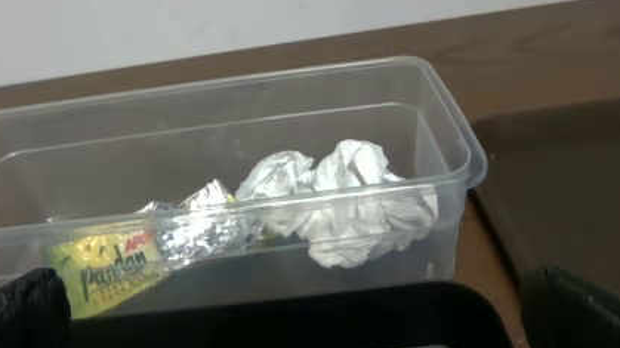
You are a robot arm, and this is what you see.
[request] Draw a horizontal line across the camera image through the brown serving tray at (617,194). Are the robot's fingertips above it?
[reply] No.
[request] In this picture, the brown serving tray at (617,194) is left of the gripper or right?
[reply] Should be right.
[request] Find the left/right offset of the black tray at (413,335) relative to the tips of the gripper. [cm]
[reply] 6.4 cm right, roughly.
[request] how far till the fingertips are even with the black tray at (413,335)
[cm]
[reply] Roughly 10.4 cm.
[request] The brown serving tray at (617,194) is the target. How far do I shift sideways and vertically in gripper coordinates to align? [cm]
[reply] Move 22.0 cm right and 11.3 cm down.
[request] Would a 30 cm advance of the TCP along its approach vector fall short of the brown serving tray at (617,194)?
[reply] No.
